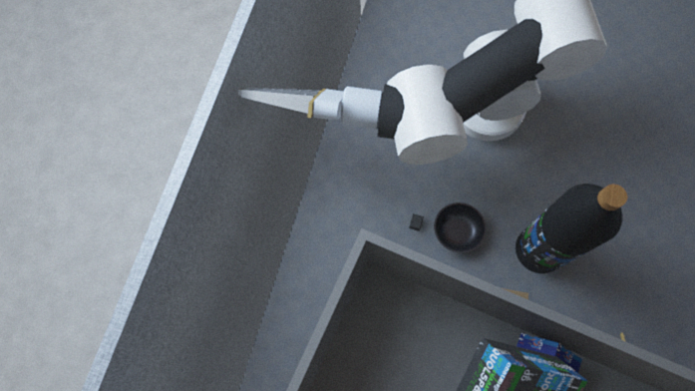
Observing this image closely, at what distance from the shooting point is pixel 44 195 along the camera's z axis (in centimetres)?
192.8

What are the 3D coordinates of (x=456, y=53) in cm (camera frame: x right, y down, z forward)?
(22.5, -29.3, 107.1)

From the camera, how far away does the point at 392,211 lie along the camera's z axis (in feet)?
3.19

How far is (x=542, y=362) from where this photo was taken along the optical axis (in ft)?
2.23

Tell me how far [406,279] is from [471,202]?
0.626 feet

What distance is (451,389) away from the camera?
2.837 ft

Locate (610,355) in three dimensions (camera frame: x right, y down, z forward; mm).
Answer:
(397, 241, 773)

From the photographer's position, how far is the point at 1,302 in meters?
1.81

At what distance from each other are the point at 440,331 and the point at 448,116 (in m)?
0.38

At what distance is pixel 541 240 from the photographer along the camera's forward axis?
31.41 inches

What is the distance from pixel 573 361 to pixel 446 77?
486 millimetres

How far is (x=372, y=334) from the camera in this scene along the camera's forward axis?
0.90 m

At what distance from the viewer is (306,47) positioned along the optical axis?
1184 millimetres

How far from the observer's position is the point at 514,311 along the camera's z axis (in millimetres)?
788

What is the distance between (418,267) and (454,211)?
19.5 centimetres

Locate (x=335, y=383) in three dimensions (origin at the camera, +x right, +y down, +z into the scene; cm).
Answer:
(-2.0, 31.7, 87.7)

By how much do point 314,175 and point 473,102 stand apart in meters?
0.35

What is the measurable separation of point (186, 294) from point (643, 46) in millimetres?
1009
